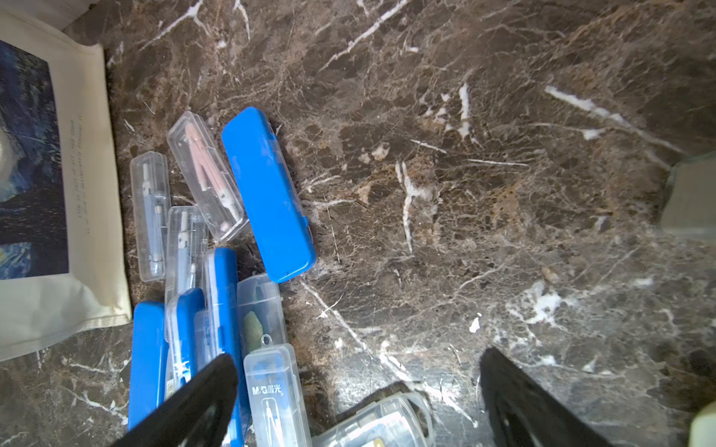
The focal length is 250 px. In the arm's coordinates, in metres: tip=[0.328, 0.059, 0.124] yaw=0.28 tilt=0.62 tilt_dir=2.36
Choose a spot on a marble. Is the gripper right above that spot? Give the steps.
Marble: pixel (486, 129)
Spot straight below the gripper: (404, 299)
Gap right in the picture ≈ 0.062 m
Gap up in the picture ≈ 0.122 m
Picture right, in the arm's axes = (cos(yaw), sin(yaw)) = (cos(0.28), sin(0.28)) = (0.961, 0.276)
Picture up, in the arm's axes = (-sin(yaw), cos(yaw)) = (-0.276, 0.961)
Move = gap right × picture right + gap up × picture up = 0.062 × (0.961, 0.276) + 0.122 × (-0.276, 0.961) = (0.026, 0.134) m
Goal = tip + move = (0.328, 0.059) + (0.026, 0.134) = (0.354, 0.193) m
Length of the move = √(0.026² + 0.134²) = 0.136 m
Lined up (within 0.02 m)? 0.136 ≥ 0.02, so no
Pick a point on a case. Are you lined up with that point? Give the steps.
Case: pixel (210, 180)
Spot straight below the gripper: (404, 299)
Gap right in the picture ≈ -0.202 m
Gap up in the picture ≈ 0.102 m
Picture right, in the arm's axes = (cos(yaw), sin(yaw)) = (cos(0.28), sin(0.28)) = (0.961, 0.276)
Picture up, in the arm's axes = (-sin(yaw), cos(yaw)) = (-0.276, 0.961)
Move = gap right × picture right + gap up × picture up = -0.202 × (0.961, 0.276) + 0.102 × (-0.276, 0.961) = (-0.222, 0.042) m
Goal = tip + move = (0.328, 0.059) + (-0.222, 0.042) = (0.106, 0.101) m
Length of the move = √((-0.222)² + 0.042²) = 0.226 m
Lined up (within 0.02 m)? 0.226 ≥ 0.02, so no
